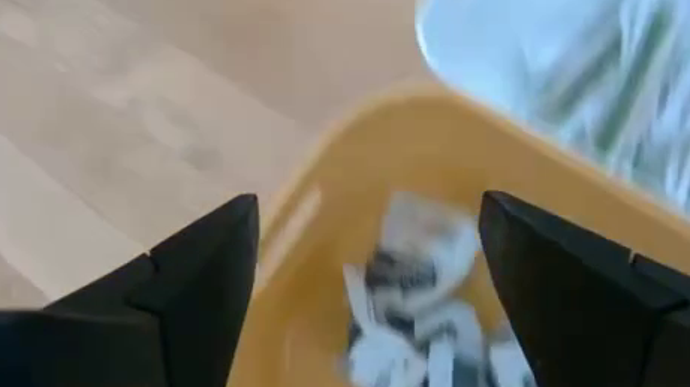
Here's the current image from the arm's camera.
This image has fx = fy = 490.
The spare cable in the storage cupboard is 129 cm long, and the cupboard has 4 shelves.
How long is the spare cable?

The spare cable is 129 cm long.

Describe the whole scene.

Two black gripper fingers reach over a yellow-orange bin holding black and white items that look like small packets. A pale bin with white and green items sits at the upper right, and both are on a light wooden surface. The picture is blurry.

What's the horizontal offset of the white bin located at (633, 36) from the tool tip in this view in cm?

13.1 to the right

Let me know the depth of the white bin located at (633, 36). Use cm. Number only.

21.9

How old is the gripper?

Can't tell from the photo.

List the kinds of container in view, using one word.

Bins

